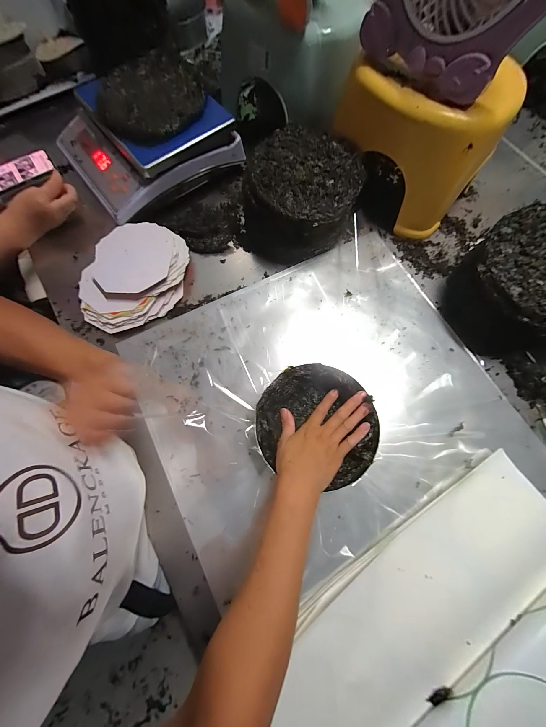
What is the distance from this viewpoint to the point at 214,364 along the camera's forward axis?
46.4 cm

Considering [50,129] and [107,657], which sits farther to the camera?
[107,657]

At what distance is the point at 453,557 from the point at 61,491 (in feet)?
1.631

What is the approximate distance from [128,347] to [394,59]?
2.107 ft

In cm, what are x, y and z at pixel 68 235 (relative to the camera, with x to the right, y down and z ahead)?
(-45.6, -28.7, 56.9)

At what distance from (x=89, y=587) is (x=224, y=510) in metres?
0.212

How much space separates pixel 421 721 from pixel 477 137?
82.0 cm

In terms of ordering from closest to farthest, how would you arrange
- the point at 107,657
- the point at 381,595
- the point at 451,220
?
the point at 381,595 < the point at 451,220 < the point at 107,657

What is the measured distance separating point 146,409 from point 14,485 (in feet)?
0.789

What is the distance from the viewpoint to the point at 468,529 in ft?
1.241

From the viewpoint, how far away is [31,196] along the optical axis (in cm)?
48.2

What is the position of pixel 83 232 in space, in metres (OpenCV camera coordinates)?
(-0.428, -0.296, 0.575)

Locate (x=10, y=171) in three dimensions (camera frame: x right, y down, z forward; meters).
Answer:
(-0.553, -0.406, 0.538)

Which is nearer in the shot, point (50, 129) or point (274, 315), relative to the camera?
point (274, 315)

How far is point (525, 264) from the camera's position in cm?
39.7

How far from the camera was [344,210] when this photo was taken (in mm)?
437

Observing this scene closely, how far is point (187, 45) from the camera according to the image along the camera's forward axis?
2.195ft

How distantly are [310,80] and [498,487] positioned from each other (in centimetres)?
82.4

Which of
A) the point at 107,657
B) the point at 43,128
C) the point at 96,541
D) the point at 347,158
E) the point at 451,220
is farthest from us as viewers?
the point at 107,657

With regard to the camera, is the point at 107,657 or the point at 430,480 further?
the point at 107,657

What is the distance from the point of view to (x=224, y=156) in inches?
20.88

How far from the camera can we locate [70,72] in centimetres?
64.6

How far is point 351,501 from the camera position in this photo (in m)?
0.403
